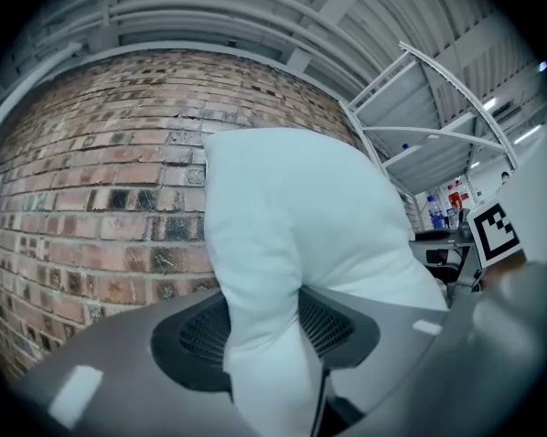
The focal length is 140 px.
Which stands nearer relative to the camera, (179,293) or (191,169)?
(179,293)

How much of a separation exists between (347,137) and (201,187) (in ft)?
2.834

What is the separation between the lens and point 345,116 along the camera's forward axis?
0.888m

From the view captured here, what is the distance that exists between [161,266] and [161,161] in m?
0.237

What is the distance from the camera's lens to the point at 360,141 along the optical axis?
32.54 inches

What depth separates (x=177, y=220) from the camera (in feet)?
0.790

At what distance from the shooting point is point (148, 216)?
0.216 metres

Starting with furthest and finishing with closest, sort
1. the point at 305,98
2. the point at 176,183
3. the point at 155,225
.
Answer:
the point at 305,98, the point at 176,183, the point at 155,225

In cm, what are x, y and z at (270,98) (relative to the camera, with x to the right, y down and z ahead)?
(-1.0, -55.7, 51.8)

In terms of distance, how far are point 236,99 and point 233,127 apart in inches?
7.48

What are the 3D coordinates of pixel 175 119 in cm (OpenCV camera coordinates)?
(-28.4, -29.3, 29.6)

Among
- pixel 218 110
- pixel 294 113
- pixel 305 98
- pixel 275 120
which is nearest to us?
pixel 218 110

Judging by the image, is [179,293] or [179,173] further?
[179,173]

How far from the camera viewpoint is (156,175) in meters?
0.242

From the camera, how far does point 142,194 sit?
0.219 m

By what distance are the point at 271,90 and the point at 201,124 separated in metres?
0.477

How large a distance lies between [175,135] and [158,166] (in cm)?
10.8

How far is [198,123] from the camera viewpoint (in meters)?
0.325

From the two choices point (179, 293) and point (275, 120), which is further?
point (275, 120)

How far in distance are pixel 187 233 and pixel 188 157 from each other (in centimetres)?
18.8

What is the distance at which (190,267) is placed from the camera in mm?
227

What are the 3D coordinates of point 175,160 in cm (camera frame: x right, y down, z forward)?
(-23.2, -13.9, 26.9)

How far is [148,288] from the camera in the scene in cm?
18.1
